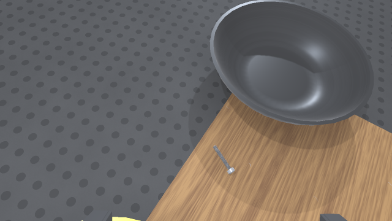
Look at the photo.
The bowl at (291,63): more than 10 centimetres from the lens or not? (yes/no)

Yes

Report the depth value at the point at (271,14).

~25.7 centimetres

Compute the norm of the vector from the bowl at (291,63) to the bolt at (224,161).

~13.1 centimetres

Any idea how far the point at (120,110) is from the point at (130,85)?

~2.7 centimetres

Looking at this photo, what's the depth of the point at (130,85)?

~22.6 centimetres

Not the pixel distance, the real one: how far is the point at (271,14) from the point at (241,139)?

~14.0 centimetres

